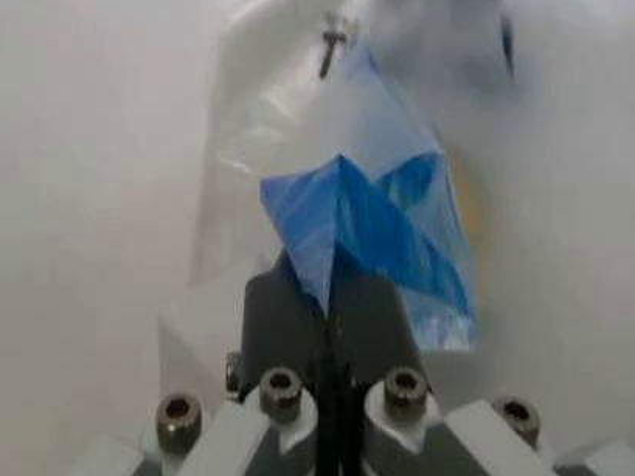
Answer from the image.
**Looking at this photo, what's the depth of the spot at pixel 317,251 in centimetres? Use a full sentence.**
Seen from the camera, the spot at pixel 317,251 lies at a depth of 12.1 centimetres.

**Looking at this photo, what's the depth of the spot at pixel 478,17 in centimetres? Use a full sentence.**
Seen from the camera, the spot at pixel 478,17 lies at a depth of 38.2 centimetres.

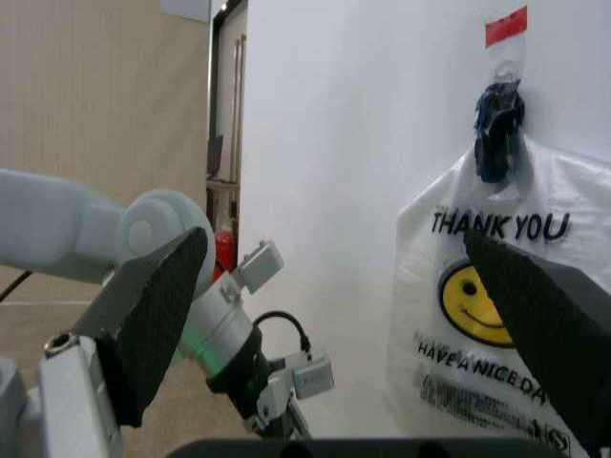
**Looking at this photo, what's the depth of the spot at pixel 58,302 in centimetres? Use a full sentence.**
Seen from the camera, the spot at pixel 58,302 lies at a depth of 187.4 centimetres.

**Looking at this photo, what's the depth of the spot at pixel 32,283 in centimetres? Use a full sentence.**
Seen from the camera, the spot at pixel 32,283 lies at a depth of 182.8 centimetres.

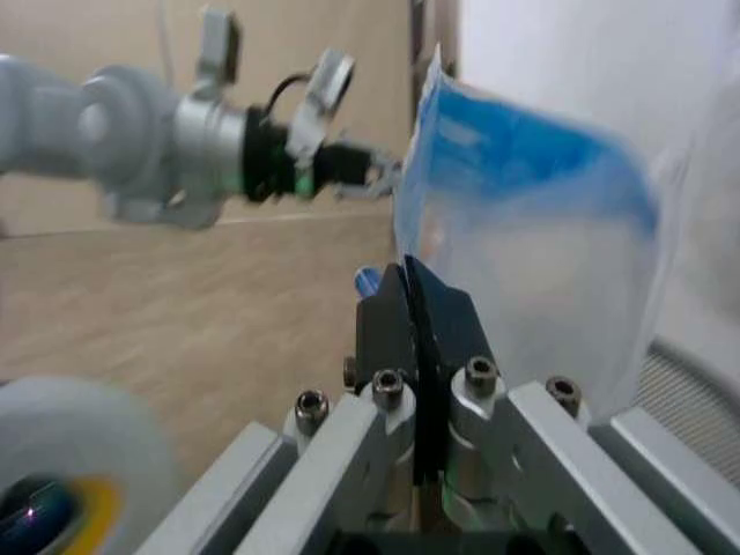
**Looking at this photo, what's the depth of the spot at pixel 278,398 in centimetres? Use a full sentence.**
Seen from the camera, the spot at pixel 278,398 lies at a depth of 79.4 centimetres.

**Looking at this photo, what's the depth of the spot at pixel 651,124 in centimetres? Use a full sentence.**
Seen from the camera, the spot at pixel 651,124 lies at a depth of 50.9 centimetres.

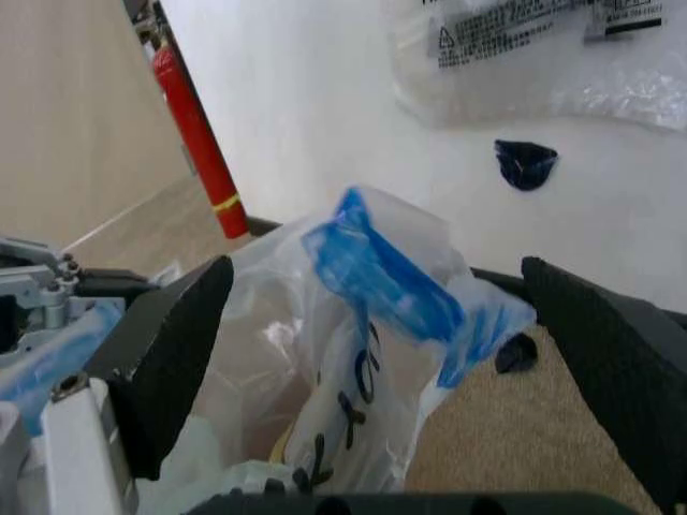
**Looking at this photo, what's the depth of the spot at pixel 441,140 in centimetres? Use a full sentence.**
Seen from the camera, the spot at pixel 441,140 lies at a depth of 46.0 centimetres.

**Looking at this photo, what's the depth of the spot at pixel 50,214 in centimetres? Use a full sentence.**
Seen from the camera, the spot at pixel 50,214 lies at a depth of 173.0 centimetres.

